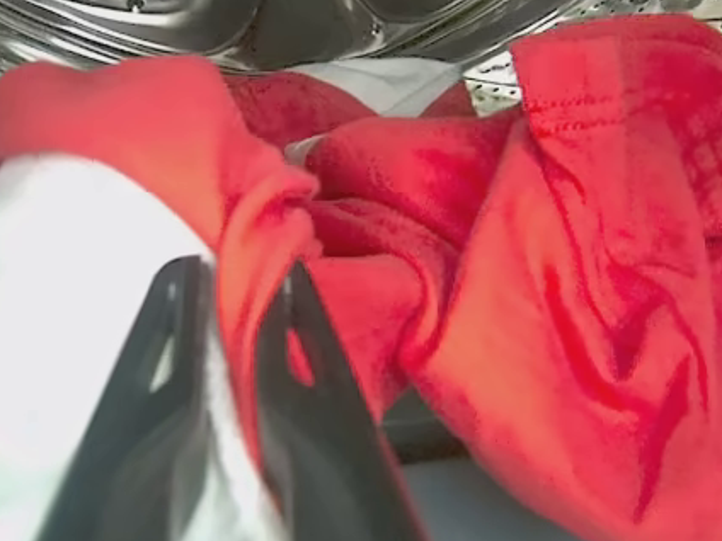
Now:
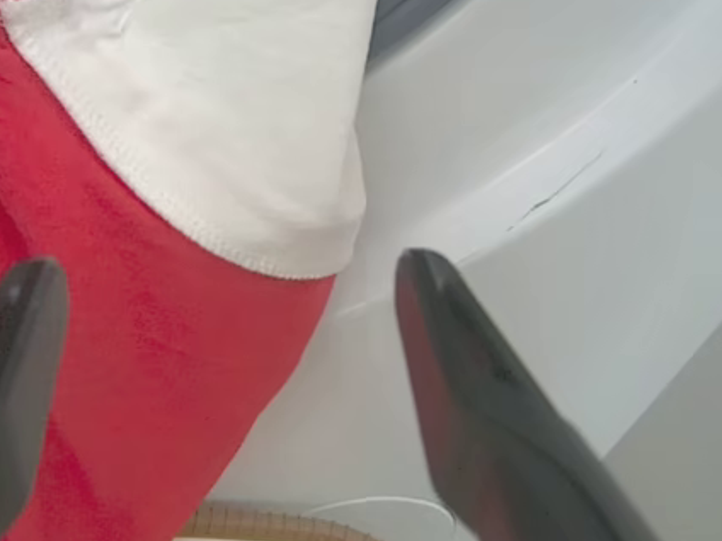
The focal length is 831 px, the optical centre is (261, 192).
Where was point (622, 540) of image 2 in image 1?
on the gripper
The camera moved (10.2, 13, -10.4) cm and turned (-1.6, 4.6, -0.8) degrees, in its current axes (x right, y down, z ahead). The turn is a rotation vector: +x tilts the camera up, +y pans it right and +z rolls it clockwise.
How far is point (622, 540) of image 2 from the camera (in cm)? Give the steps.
Match in image 1: it moves with the camera, so can't triangulate
Depth by eye: about 6.4 cm
